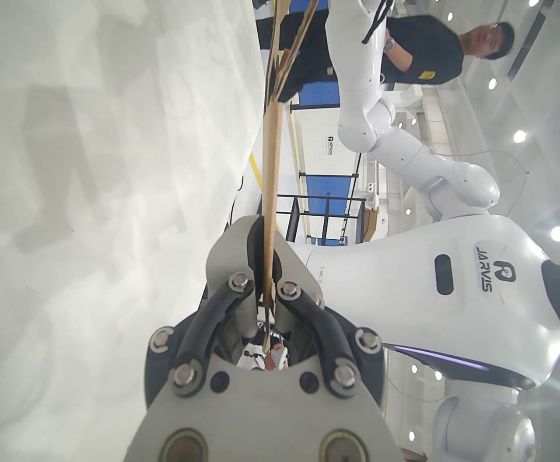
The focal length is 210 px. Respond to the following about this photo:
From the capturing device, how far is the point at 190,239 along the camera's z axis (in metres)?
0.330

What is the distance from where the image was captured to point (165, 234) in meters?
0.273

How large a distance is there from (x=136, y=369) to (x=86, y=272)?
141 mm

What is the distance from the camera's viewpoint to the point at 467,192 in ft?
1.427

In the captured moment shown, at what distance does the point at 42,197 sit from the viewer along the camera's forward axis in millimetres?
141

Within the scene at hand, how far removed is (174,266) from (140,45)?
0.259 m

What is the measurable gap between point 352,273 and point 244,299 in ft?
1.327

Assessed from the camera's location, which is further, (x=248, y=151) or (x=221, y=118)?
(x=248, y=151)

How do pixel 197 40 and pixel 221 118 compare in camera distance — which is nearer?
pixel 197 40

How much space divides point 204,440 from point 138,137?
259 millimetres

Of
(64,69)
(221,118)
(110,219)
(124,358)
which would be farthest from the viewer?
(221,118)

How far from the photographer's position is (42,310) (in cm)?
14.5

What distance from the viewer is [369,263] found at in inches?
16.81

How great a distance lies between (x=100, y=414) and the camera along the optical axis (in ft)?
0.635

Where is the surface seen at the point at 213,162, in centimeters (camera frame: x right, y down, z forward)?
(-9.6, -13.0, 37.1)

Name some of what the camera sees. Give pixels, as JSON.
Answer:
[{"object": "carton", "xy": [272, 174]}]

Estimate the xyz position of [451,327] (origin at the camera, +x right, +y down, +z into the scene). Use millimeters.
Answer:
(281, 141, 303)

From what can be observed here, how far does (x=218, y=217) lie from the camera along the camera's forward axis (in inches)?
16.31
